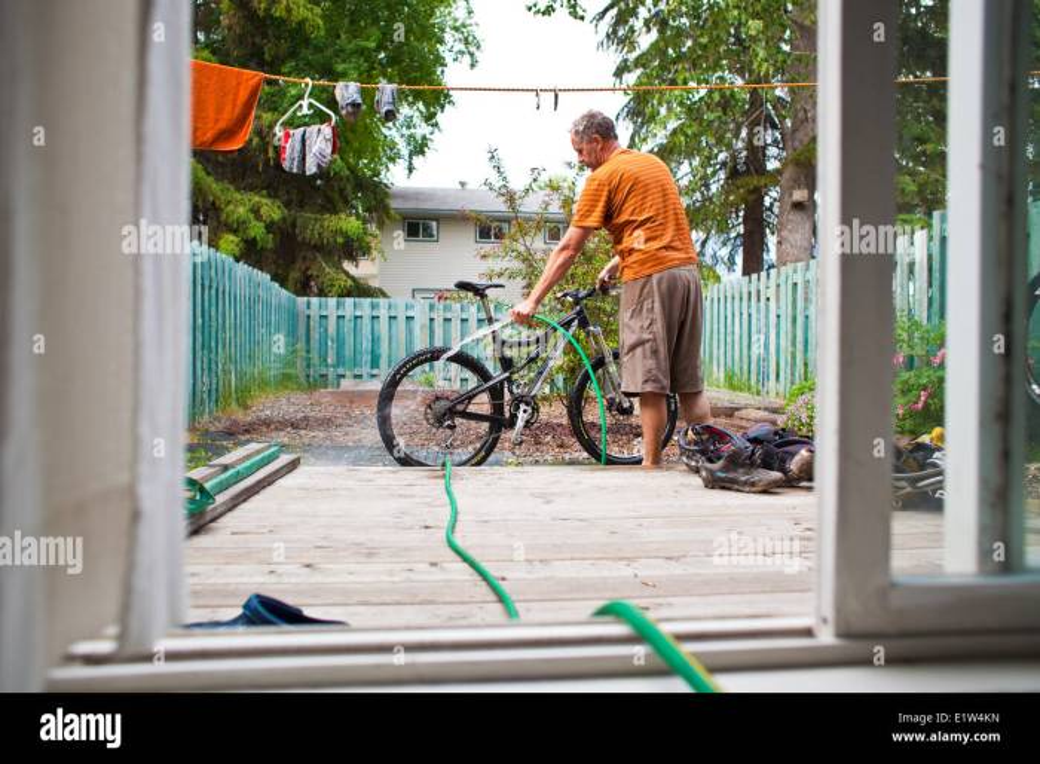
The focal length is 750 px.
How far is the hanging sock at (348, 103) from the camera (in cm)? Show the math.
Edges: (348, 81), (349, 120)
Actual size ≈ 34.9 cm
Size in pixels = √((349 − 348)² + (120 − 81)²) = 39 px
Depth = focal length × actual size / size in pixels = 750 × 34.9 / 39 = 671.2 cm
